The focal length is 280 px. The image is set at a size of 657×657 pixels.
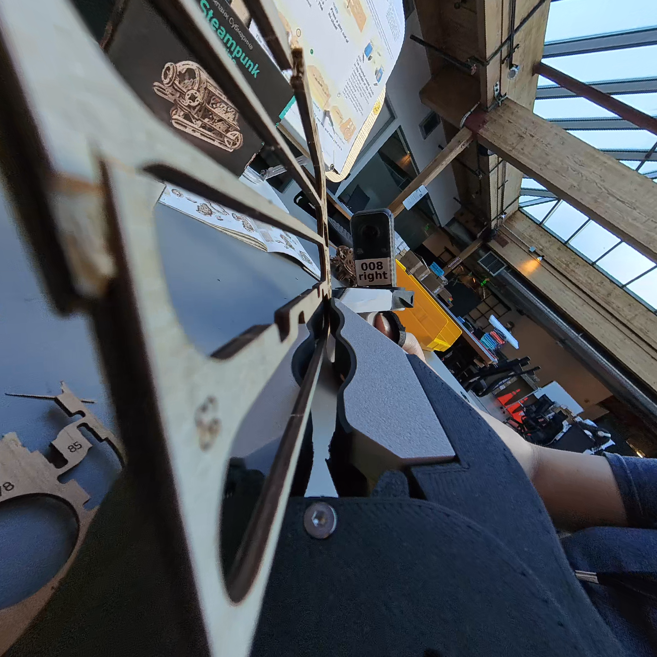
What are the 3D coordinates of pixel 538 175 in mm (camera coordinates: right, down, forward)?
(2965, -2162, 3900)

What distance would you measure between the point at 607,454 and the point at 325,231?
1.489ft

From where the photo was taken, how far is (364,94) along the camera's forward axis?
1.863 feet

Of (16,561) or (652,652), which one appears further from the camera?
(652,652)

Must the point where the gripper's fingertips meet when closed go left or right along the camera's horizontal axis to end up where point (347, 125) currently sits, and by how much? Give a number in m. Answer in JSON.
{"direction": "right", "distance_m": 0.041}

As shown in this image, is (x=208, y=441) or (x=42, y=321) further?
(x=42, y=321)

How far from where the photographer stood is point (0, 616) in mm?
68

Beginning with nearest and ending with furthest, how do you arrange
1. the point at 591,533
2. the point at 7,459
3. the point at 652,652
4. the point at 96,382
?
the point at 7,459 < the point at 96,382 < the point at 652,652 < the point at 591,533

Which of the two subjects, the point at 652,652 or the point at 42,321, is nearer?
the point at 42,321

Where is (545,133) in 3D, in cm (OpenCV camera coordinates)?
(304.9, -274.1, 387.1)

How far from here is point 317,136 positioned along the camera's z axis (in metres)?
0.116

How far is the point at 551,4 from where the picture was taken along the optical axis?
3575 millimetres

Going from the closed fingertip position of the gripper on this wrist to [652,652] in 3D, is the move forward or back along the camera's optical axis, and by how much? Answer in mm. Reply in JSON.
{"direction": "forward", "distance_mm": 34}

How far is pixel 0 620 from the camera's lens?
67 millimetres

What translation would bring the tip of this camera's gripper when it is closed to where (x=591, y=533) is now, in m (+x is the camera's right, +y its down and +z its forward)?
(0.264, 0.220, 0.124)

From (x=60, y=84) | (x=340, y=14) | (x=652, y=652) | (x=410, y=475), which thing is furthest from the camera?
(x=340, y=14)

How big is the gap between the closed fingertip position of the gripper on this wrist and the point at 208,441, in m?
0.114

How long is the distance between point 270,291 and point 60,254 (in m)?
0.282

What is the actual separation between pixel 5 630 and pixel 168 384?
0.090 meters

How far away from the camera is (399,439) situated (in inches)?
2.69

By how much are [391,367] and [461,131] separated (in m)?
5.845

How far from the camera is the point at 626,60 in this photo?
3833 mm

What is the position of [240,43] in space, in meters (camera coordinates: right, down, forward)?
(-0.105, -0.342, 0.331)

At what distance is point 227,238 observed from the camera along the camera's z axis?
323mm

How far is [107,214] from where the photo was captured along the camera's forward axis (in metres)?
0.035

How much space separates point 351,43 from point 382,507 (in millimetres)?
702

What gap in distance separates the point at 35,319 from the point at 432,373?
0.548 feet
